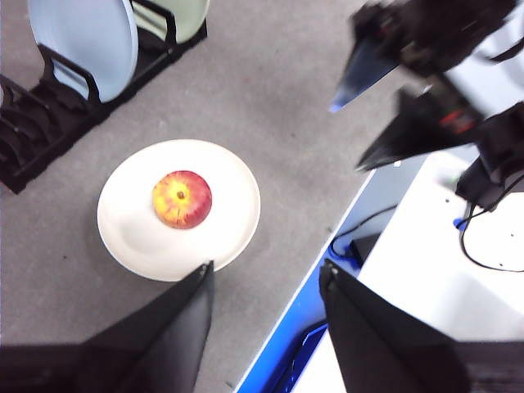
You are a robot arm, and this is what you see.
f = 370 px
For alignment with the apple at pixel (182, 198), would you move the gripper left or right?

left

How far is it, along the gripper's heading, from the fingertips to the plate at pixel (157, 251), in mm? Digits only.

292

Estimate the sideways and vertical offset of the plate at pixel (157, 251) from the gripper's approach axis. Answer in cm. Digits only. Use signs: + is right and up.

-13.6, -15.2

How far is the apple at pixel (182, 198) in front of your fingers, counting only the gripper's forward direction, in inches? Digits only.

12.3

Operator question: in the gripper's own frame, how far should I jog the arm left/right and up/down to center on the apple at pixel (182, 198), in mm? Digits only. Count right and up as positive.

-105, -90

